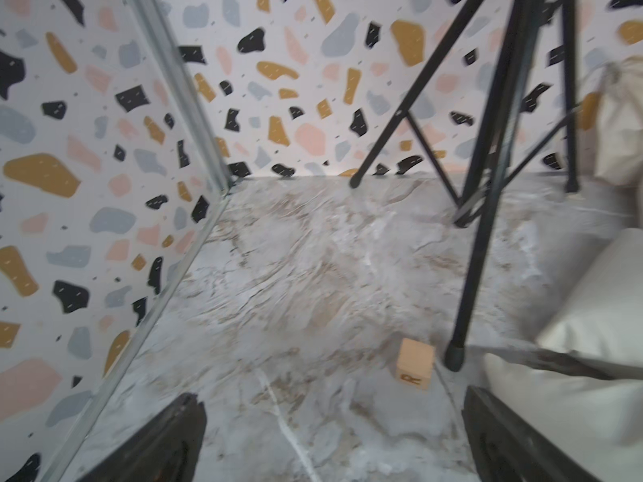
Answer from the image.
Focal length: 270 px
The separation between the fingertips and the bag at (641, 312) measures 27 centimeters.
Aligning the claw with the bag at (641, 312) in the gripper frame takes 24 centimeters right and 5 centimeters down.
